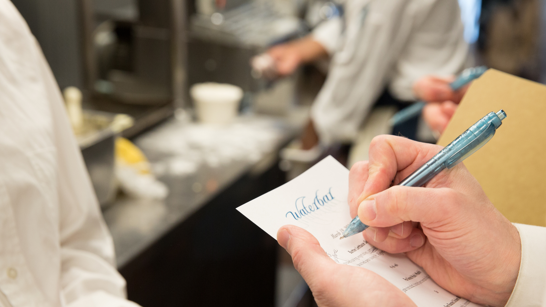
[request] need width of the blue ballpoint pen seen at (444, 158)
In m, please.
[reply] 0.014 m
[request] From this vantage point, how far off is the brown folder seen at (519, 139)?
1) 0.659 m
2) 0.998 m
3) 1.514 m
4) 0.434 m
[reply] 1
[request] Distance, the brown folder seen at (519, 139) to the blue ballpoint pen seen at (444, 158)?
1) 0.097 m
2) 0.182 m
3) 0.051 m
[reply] 2
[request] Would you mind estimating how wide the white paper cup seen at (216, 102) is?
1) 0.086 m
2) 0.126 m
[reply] 1
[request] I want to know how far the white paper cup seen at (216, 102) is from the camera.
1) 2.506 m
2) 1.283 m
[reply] 2
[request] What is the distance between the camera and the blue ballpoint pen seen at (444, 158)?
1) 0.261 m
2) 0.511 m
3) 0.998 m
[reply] 2
